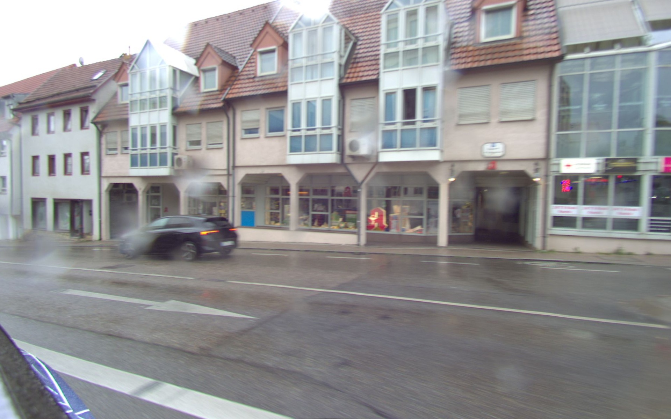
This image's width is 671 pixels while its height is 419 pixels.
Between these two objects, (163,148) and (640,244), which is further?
(163,148)

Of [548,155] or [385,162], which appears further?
[385,162]

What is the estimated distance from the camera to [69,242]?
74.0 feet

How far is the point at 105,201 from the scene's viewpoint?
2114cm

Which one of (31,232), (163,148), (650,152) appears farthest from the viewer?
(31,232)

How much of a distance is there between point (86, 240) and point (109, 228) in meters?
2.08

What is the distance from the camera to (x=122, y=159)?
792 inches

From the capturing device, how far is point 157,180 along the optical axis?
19.2 meters

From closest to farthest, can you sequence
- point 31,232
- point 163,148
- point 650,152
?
point 650,152
point 163,148
point 31,232

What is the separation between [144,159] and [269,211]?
718 cm

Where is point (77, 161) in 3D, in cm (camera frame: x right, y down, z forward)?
(-1598, -291, 2204)

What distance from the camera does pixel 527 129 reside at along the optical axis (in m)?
11.7

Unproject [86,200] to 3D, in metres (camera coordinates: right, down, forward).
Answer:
(-15.27, -0.49, 21.80)

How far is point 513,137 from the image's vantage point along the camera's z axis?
11.9m

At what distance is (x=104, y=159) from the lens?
20826mm

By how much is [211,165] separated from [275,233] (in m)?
4.87

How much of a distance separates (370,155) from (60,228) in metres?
22.0

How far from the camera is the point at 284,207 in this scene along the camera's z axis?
19.2m

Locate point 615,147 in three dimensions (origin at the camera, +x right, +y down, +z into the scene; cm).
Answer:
(895, -187, 1095)

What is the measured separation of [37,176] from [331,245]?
22671mm

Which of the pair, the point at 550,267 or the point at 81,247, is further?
the point at 81,247

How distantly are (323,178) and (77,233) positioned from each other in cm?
1742

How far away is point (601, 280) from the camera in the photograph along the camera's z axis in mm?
11164
